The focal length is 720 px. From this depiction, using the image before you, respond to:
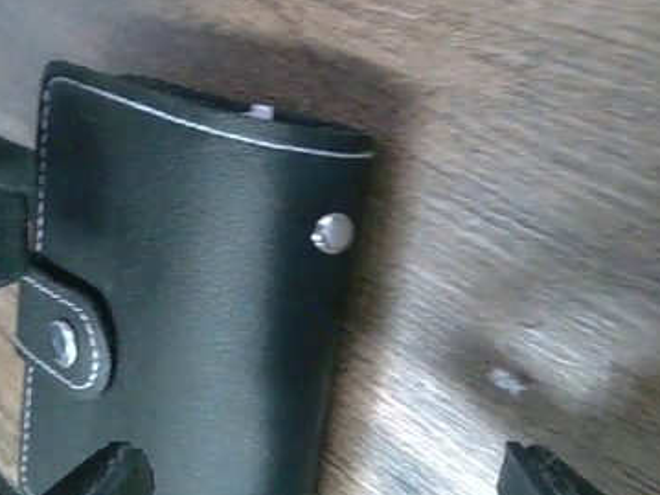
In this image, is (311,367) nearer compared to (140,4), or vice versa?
(311,367)

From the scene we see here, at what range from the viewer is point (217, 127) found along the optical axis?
11.2 centimetres

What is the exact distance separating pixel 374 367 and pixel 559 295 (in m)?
0.036

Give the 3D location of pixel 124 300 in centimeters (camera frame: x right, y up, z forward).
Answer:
(-3.8, -1.0, 13.3)

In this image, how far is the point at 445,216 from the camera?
0.114m

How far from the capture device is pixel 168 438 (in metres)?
0.129

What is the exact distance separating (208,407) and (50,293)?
0.045 metres

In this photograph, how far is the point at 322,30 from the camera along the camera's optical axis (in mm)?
124

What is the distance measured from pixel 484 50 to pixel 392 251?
0.116 ft

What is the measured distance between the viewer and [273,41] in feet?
0.430

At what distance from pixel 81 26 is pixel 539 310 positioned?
0.122 metres

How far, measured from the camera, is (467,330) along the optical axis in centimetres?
11.4

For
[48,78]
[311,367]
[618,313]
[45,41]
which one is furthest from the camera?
[45,41]

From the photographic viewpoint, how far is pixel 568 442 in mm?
107

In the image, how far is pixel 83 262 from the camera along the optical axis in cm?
14.1

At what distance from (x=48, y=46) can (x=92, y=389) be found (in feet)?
0.286

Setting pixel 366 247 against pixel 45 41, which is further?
pixel 45 41

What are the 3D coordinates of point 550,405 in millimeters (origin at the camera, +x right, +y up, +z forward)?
(33, -23, 108)

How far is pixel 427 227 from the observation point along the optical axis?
0.117 metres

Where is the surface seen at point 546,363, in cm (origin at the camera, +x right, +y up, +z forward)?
(3.2, -1.7, 10.7)

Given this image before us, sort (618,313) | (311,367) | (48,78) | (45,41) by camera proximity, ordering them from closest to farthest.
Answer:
(618,313)
(311,367)
(48,78)
(45,41)

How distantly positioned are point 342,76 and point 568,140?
41 millimetres

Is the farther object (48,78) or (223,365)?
(48,78)
